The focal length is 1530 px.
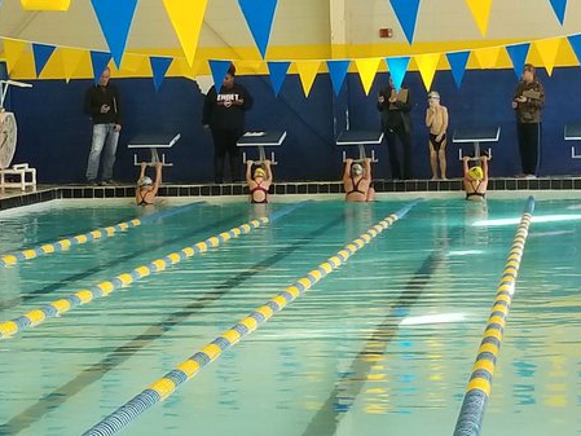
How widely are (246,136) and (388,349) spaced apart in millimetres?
11005

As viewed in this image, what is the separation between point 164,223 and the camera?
1403cm

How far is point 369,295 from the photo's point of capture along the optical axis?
27.7ft

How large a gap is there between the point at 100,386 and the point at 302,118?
1234 cm

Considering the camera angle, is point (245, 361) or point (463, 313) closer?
point (245, 361)

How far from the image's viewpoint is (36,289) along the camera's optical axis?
29.7 ft

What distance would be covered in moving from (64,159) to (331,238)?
7442mm

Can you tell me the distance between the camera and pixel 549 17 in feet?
57.7

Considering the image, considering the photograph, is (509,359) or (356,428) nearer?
(356,428)

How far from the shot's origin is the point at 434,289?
8626 mm

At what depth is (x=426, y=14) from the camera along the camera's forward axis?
703 inches

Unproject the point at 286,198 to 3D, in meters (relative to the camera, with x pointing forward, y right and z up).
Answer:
(16.90, -0.04, 0.21)

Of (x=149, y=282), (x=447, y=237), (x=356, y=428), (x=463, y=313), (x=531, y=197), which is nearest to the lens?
(x=356, y=428)

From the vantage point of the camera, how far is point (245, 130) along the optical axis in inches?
717

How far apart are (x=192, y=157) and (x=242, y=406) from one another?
13.0m

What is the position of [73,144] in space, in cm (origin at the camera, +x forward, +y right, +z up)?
(1859, -264, 89)

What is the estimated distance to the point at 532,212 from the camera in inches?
550

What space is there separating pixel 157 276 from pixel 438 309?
2.49 meters

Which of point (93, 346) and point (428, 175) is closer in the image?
point (93, 346)

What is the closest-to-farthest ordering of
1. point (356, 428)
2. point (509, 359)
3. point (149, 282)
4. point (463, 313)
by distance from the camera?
point (356, 428) → point (509, 359) → point (463, 313) → point (149, 282)

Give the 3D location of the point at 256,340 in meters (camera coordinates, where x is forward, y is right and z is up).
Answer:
(6.93, -0.15, -0.56)

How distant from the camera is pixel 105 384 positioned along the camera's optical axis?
603 cm

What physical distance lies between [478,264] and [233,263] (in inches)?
66.6
